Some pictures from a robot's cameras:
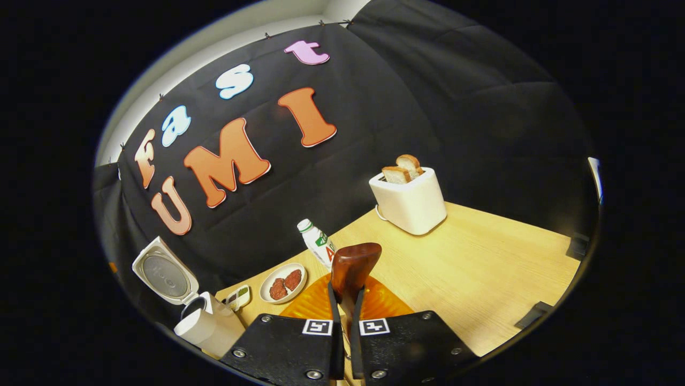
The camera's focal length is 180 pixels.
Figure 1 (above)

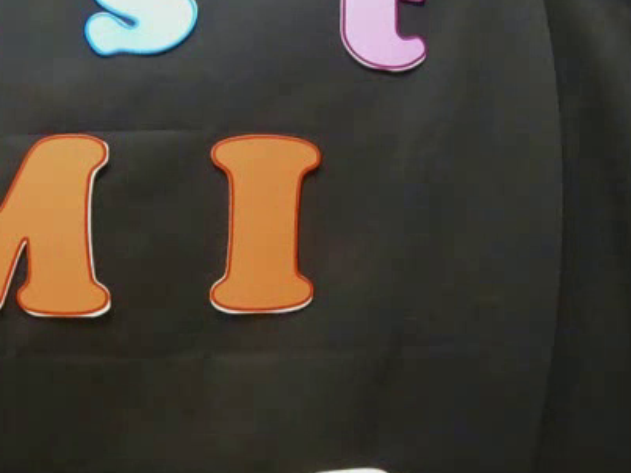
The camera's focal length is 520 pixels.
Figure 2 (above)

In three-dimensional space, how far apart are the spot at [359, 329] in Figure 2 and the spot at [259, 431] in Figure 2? Roughly 25.9cm.
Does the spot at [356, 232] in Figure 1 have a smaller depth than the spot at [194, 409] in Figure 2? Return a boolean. True
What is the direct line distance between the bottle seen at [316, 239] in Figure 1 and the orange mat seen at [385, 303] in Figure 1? Roughly 33.3cm.
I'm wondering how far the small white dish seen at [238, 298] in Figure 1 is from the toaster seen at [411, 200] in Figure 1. Roughly 76.3cm.
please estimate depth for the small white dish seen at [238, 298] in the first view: Roughly 48.2cm.
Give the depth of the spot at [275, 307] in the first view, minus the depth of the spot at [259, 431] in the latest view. -38.5cm.
